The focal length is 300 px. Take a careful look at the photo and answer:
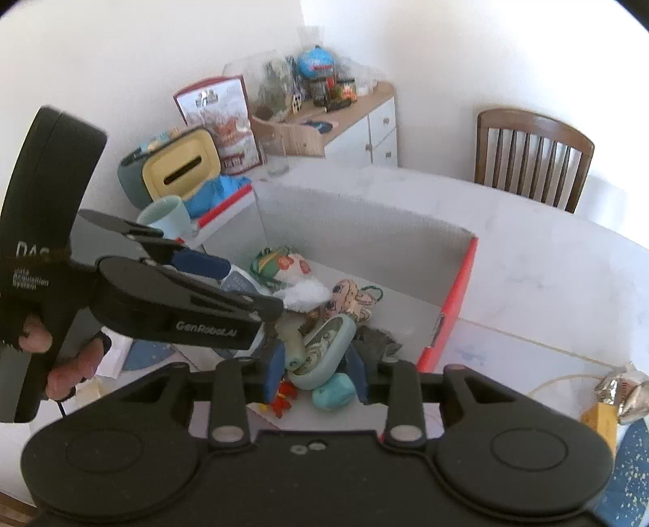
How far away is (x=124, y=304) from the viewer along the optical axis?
0.100 m

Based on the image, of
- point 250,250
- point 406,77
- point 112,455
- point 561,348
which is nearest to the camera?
point 112,455

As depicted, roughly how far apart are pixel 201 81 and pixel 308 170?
313 millimetres

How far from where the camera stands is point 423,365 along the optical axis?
17.0 centimetres

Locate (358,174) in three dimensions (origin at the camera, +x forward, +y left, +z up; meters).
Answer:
(0.559, -0.079, 0.198)

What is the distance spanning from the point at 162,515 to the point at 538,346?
13.78 inches

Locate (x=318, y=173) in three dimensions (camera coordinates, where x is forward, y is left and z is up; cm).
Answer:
(58.7, -0.2, 20.8)

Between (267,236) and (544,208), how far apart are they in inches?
18.62

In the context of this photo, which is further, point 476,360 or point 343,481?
point 476,360

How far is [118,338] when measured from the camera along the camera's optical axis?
1.158ft

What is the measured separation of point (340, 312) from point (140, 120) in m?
0.669

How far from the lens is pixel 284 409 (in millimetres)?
264

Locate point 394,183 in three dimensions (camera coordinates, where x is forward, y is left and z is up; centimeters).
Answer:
(51.9, -13.9, 17.0)

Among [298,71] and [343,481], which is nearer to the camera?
[343,481]

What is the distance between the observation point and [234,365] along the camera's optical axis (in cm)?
8.8

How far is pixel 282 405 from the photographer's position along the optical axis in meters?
0.263

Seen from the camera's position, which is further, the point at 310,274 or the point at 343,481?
the point at 310,274

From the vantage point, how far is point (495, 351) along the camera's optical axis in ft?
0.879

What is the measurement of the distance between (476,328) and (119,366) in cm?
43.5

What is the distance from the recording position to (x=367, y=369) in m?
0.098

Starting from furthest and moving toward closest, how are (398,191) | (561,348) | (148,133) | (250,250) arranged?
(148,133), (398,191), (250,250), (561,348)

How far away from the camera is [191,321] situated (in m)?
0.123

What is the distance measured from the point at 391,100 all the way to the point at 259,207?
865 mm
